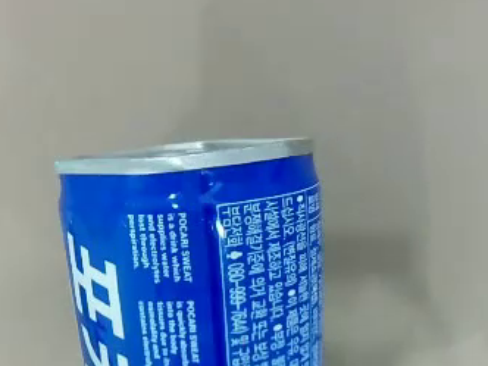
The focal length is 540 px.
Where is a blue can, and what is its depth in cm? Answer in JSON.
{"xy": [203, 360], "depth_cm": 9.3}
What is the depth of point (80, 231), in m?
0.099
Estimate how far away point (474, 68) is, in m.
0.207
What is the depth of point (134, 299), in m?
0.094
